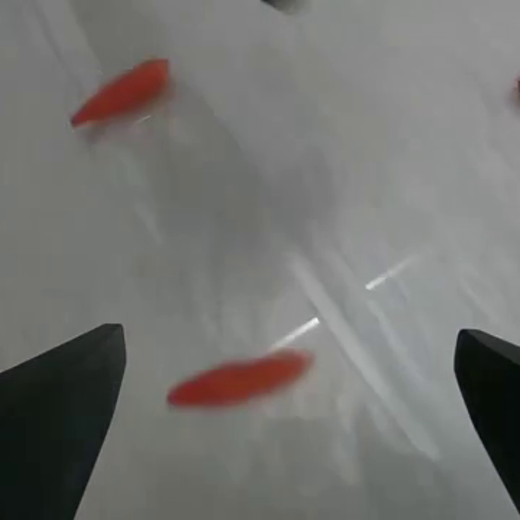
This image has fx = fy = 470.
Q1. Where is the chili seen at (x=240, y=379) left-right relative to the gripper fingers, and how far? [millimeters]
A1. left by 14 mm

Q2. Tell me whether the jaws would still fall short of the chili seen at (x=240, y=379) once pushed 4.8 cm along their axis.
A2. yes

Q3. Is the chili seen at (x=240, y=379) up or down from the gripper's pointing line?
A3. down

